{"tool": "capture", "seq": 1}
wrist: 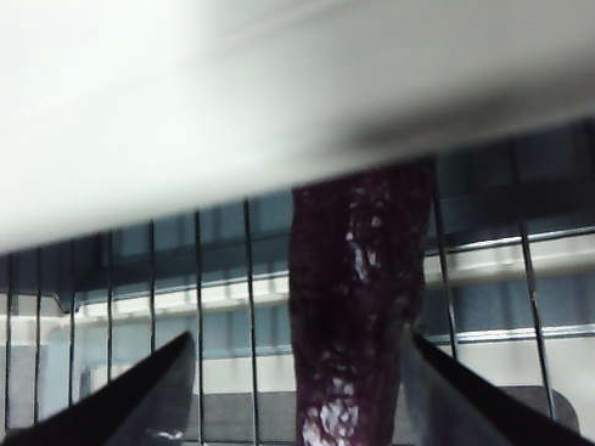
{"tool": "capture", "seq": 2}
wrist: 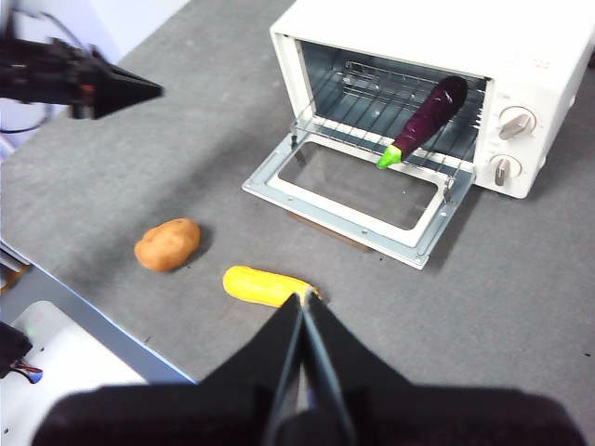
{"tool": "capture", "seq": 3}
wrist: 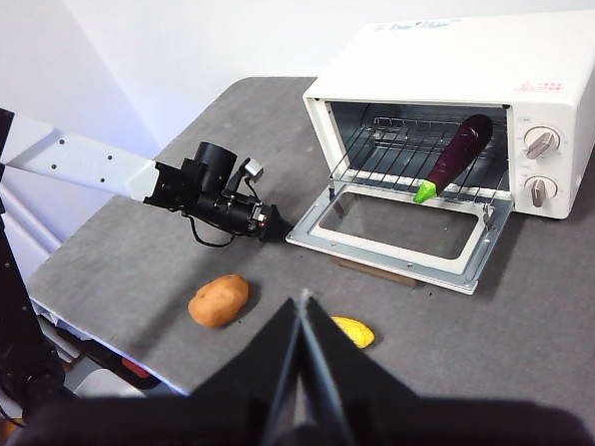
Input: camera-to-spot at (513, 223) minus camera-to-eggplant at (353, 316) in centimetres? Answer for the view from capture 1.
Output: That's about 5.5 centimeters.
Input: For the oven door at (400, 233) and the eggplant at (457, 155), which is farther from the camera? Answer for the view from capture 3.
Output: That would be the oven door.
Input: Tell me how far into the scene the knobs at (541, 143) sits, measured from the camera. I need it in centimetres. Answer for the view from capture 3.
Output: 50.7 centimeters, roughly.
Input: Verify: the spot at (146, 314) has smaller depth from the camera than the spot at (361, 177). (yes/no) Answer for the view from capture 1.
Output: no
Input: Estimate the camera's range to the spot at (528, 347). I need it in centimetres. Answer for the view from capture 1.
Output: It's about 19.1 centimeters away.
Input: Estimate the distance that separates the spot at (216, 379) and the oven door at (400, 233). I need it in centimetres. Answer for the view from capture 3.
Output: About 63.5 centimeters, straight-line.
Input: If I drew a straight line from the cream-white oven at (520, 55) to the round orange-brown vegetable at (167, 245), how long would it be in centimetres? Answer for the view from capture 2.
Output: I get 48.5 centimeters.
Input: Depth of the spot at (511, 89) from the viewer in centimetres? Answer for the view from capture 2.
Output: 43.0 centimeters.
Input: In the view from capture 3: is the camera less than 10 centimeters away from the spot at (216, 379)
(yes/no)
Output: yes
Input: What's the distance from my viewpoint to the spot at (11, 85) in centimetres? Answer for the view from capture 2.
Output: Looks like 40.5 centimeters.
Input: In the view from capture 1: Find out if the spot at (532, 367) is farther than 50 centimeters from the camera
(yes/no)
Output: no
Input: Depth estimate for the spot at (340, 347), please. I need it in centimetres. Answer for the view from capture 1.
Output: Roughly 13.7 centimeters from the viewpoint.
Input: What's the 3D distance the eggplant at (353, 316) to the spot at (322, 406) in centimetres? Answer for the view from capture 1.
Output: roughly 2.4 centimeters
